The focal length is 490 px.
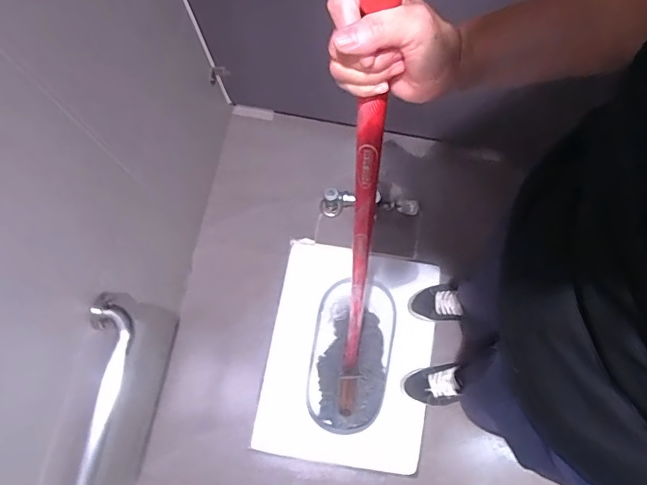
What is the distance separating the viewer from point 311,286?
135.5 cm

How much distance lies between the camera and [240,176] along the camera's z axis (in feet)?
4.638

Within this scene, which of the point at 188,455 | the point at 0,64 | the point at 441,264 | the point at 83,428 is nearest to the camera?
the point at 0,64

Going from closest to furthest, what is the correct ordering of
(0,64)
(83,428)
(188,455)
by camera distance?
1. (0,64)
2. (83,428)
3. (188,455)

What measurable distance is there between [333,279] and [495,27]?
104.6cm

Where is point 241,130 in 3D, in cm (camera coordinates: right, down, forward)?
(-23.4, -32.9, 146.0)

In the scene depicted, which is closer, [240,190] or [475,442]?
[475,442]

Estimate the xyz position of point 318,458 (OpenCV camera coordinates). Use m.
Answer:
(-0.008, 0.539, 1.219)

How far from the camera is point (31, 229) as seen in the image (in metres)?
0.841

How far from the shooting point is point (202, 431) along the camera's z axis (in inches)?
48.79

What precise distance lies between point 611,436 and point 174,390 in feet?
3.671

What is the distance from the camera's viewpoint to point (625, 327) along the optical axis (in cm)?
26.5

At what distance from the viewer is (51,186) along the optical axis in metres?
0.824

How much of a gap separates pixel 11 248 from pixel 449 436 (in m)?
1.028

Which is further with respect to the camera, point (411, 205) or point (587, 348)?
point (411, 205)

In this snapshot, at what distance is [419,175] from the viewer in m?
1.313

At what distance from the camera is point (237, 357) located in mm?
1315

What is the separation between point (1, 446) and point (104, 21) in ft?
2.434

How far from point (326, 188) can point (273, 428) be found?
65.5 centimetres

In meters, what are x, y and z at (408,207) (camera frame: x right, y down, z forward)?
(0.235, -0.096, 1.314)

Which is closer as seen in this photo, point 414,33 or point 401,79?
point 414,33

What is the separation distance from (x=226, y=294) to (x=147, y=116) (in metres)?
0.537

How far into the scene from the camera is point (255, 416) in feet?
4.185
